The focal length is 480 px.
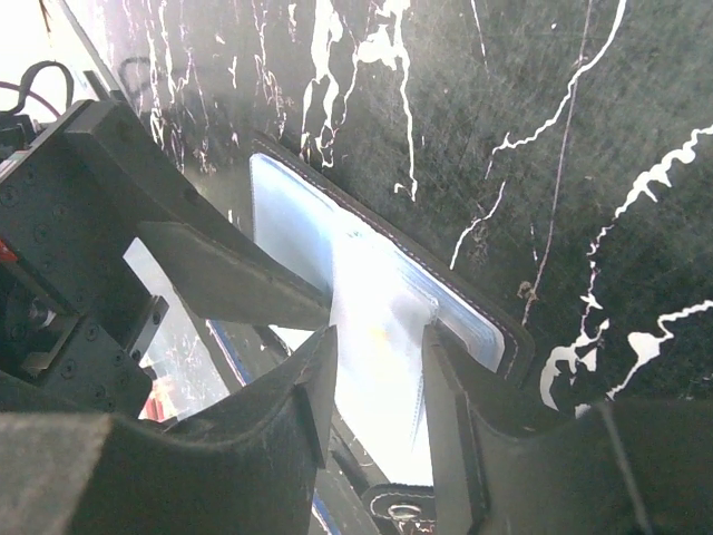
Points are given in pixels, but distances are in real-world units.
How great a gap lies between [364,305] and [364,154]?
56 mm

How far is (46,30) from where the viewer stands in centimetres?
66.8

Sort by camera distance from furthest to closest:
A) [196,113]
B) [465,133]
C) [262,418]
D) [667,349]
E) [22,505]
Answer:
[196,113]
[465,133]
[667,349]
[262,418]
[22,505]

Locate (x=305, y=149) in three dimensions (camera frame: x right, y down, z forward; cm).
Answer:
(-2.1, -4.9, 20.4)

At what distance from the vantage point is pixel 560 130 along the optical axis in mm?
107

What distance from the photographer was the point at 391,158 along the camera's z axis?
0.159 m

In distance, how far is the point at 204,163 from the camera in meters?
0.313

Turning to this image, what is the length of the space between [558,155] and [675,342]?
0.048 meters

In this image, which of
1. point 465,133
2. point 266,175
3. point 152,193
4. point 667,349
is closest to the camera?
point 667,349

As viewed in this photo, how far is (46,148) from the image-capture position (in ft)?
0.523

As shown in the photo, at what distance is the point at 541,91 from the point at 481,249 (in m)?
0.046

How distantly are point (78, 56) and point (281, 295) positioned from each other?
51.2 cm

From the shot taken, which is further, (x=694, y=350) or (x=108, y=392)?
(x=108, y=392)

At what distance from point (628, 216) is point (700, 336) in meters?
0.028

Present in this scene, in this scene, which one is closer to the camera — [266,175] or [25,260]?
[25,260]

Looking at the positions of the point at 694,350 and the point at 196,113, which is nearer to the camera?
the point at 694,350

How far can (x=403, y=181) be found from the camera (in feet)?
0.517

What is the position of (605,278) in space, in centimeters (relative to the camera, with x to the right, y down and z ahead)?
(5.8, 0.2, 10.8)

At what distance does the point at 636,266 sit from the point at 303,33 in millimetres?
142

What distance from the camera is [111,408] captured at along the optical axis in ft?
0.621

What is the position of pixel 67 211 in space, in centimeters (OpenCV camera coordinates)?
(-9.7, -1.9, 16.8)

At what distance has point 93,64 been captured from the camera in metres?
0.508

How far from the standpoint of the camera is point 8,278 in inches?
6.36
